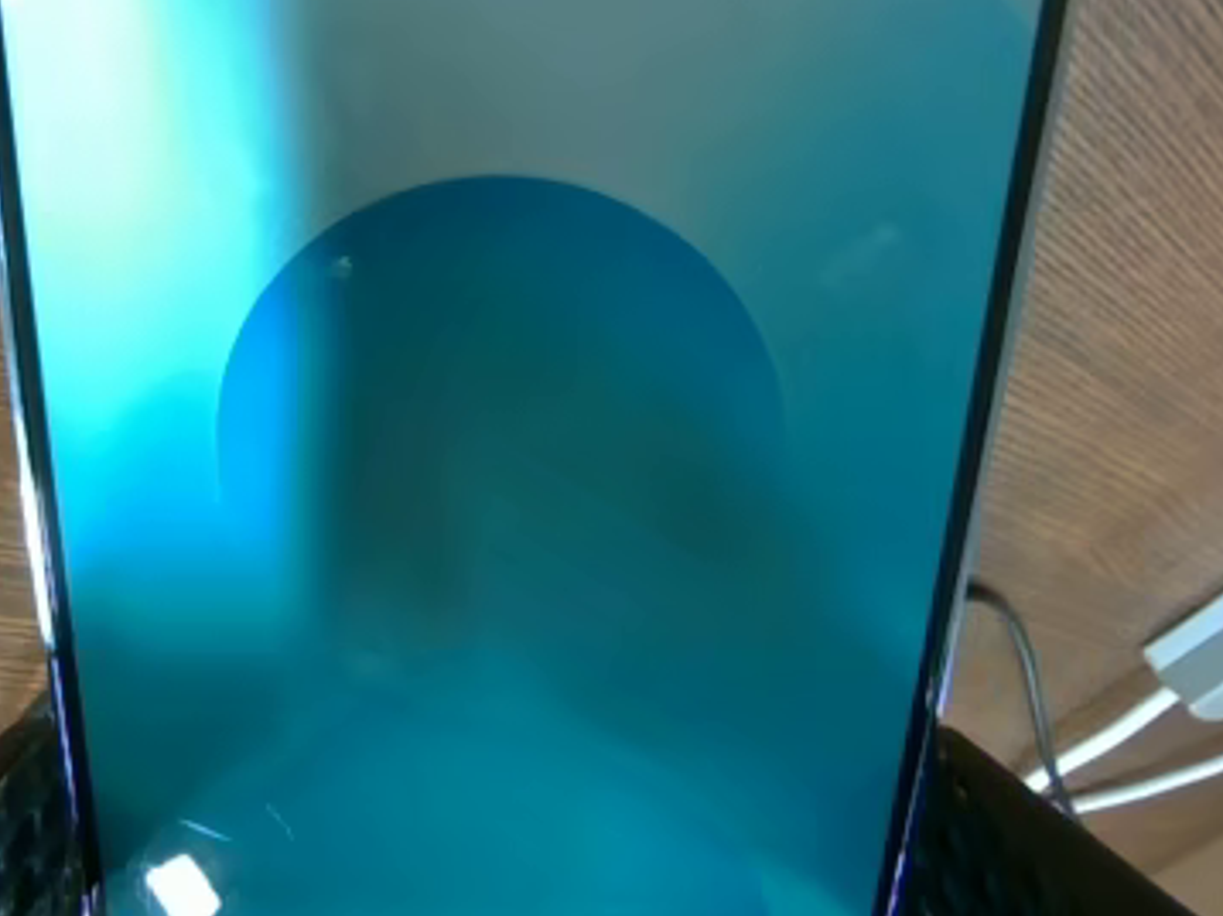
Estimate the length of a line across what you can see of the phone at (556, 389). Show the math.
Actual size ≈ 6.8 cm
Opposite edges: (15, 389), (995, 389)
Apparent size = 995 - 15 = 980 px
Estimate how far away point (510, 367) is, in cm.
7.6
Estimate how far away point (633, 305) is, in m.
0.07
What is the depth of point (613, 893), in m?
0.09
